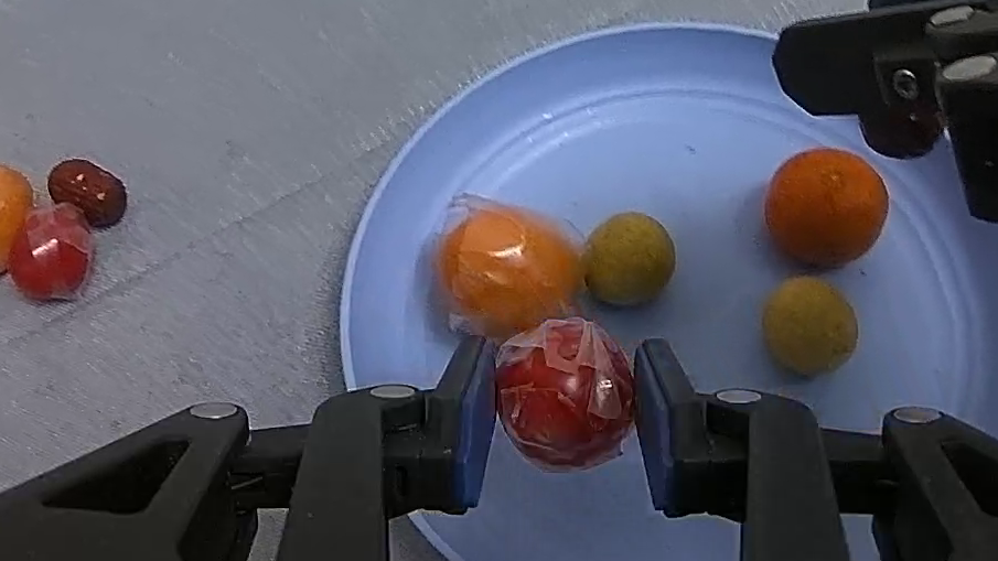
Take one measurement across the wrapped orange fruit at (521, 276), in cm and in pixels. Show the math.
Real size ≈ 4.2 cm
Opposite edges: (435, 255), (579, 291)
Size in pixels = √((579 - 435)² + (291 - 255)²) = 148 px
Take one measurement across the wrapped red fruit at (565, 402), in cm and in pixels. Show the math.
Real size ≈ 2.7 cm
Opposite edges: (565, 317), (565, 468)
Size in pixels = 468 - 317 = 151 px
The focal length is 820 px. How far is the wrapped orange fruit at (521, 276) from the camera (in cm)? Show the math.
Depth = focal length · real size / size in pixels = 820 · 4.2 / 148 = 23.3 cm
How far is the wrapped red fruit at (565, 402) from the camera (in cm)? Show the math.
Depth = focal length · real size / size in pixels = 820 · 2.7 / 151 = 14.7 cm
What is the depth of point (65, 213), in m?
0.247
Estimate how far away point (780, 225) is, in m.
0.243
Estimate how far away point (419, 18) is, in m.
0.323
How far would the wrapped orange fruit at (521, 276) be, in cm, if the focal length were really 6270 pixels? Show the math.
Depth = focal length · real size / size in pixels = 6270 · 4.2 / 148 = 177.9 cm
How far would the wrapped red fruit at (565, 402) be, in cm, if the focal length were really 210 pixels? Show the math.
Depth = focal length · real size / size in pixels = 210 · 2.7 / 151 = 3.8 cm
